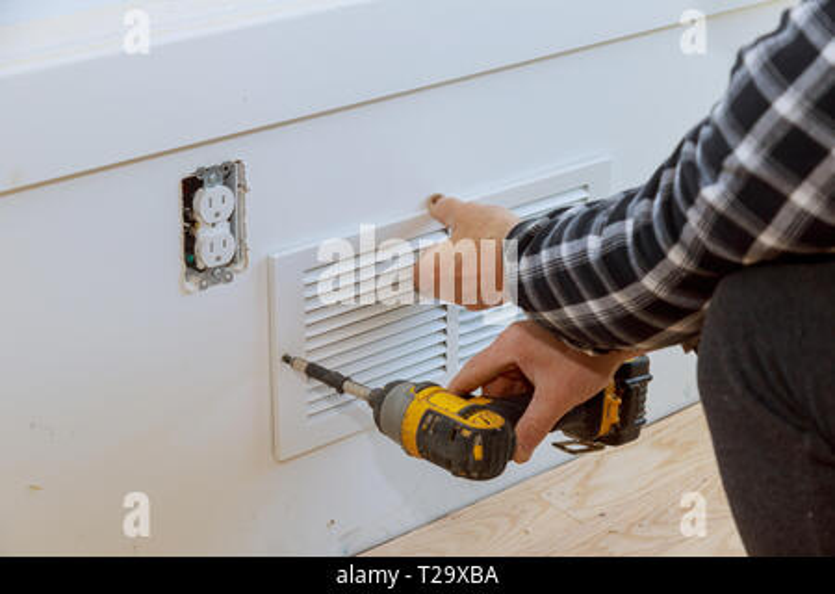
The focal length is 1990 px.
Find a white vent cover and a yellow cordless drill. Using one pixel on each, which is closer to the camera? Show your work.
White vent cover: pixel (381, 323), depth ≈ 163.9 cm
Yellow cordless drill: pixel (487, 418), depth ≈ 147.9 cm
Depths: 147.9 < 163.9
Answer: yellow cordless drill
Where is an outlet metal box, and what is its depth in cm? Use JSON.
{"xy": [214, 225], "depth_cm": 149.8}
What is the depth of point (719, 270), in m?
1.298
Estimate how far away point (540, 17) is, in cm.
164.5
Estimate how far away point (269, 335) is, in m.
1.570
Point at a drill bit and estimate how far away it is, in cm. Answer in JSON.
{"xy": [329, 377], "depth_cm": 157.6}
